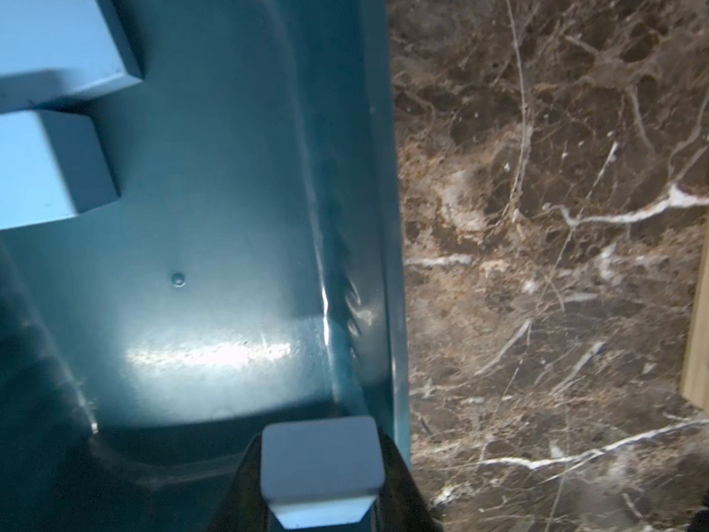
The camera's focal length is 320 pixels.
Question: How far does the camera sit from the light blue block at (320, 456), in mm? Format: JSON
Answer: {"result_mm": 75}

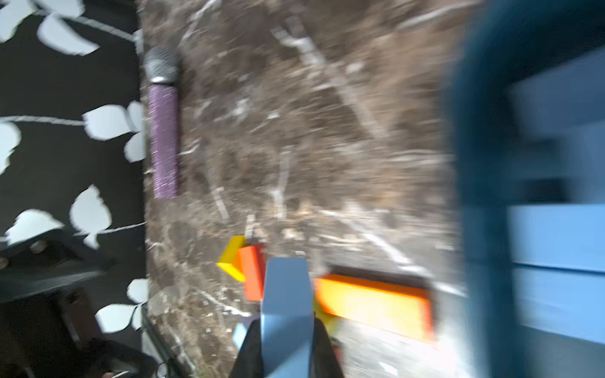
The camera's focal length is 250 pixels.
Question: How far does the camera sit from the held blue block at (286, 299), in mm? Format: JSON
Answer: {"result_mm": 77}

